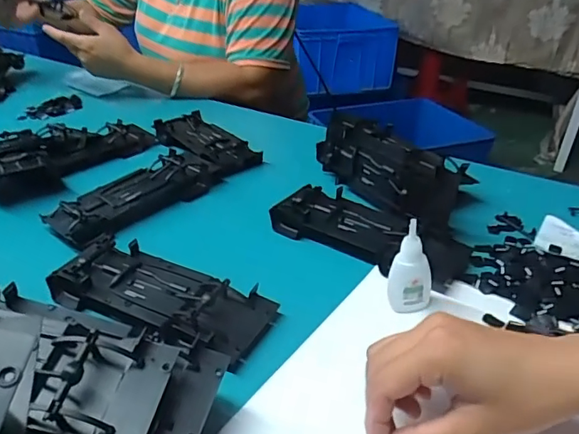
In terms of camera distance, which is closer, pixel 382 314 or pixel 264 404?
pixel 264 404

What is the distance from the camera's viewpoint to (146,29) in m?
1.028

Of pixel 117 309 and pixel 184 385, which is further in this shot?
pixel 117 309

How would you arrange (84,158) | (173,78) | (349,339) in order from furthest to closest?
(173,78) → (84,158) → (349,339)

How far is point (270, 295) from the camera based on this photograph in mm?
640

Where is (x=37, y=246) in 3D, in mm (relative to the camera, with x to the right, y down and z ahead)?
(-264, 31, 531)

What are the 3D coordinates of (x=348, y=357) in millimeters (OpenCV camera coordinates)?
(45, 107, 387)

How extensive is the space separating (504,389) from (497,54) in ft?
8.066

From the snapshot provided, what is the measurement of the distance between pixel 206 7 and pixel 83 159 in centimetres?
43.4

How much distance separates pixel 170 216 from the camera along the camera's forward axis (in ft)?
1.970

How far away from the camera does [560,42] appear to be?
2.177 meters

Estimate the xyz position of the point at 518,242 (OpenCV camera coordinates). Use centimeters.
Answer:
(22.5, 2.5, 49.7)

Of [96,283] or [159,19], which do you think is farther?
[159,19]

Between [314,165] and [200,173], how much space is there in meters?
0.150

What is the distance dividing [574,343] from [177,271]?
30.3cm

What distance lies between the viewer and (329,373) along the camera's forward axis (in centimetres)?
37.5

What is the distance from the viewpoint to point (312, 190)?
54.9 centimetres

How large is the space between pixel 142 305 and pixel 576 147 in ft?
8.318

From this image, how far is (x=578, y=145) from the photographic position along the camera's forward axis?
7.884 feet

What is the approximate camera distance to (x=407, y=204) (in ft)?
1.651

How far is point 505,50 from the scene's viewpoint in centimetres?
235.8

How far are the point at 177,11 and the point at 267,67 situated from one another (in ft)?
0.763

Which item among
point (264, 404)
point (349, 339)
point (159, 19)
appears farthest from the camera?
point (159, 19)
